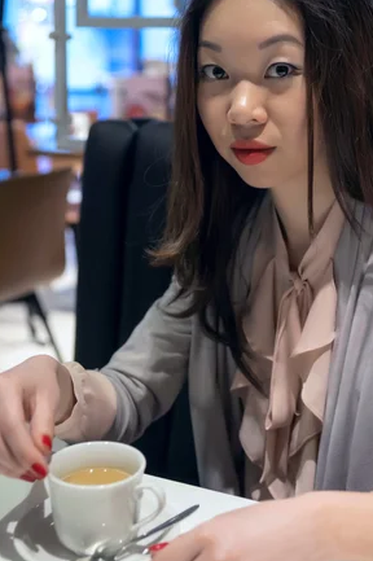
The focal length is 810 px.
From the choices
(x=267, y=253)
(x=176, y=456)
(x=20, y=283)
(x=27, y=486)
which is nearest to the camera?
(x=27, y=486)

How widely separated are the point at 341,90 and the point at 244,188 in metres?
0.25

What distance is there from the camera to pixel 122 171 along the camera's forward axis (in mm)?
1362

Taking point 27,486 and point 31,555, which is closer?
point 31,555

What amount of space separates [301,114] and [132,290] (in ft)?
1.80

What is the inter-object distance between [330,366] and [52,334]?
97.2 inches

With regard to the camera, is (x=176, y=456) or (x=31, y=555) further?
(x=176, y=456)

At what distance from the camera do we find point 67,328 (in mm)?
3804

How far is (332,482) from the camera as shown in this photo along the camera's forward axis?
1.00 metres

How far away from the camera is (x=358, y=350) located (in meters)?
0.98

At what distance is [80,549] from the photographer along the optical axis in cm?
71

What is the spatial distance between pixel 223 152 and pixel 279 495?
46 centimetres

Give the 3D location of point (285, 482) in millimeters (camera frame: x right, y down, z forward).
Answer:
(132, 269, 1085)

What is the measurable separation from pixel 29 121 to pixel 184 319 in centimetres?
590

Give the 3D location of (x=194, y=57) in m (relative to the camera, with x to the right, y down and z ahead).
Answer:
(0.01, -0.27, 0.97)

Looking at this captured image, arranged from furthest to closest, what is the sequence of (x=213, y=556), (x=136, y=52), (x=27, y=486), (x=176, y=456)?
(x=136, y=52) > (x=176, y=456) > (x=27, y=486) > (x=213, y=556)

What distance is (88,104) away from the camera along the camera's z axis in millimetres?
10115

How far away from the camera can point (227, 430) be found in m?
1.16

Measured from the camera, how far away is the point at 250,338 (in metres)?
1.09

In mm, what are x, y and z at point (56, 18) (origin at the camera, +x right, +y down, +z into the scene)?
(-326, -655, 2022)

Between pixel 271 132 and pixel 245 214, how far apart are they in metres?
0.25

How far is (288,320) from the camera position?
1052 millimetres

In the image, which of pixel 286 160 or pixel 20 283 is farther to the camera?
pixel 20 283
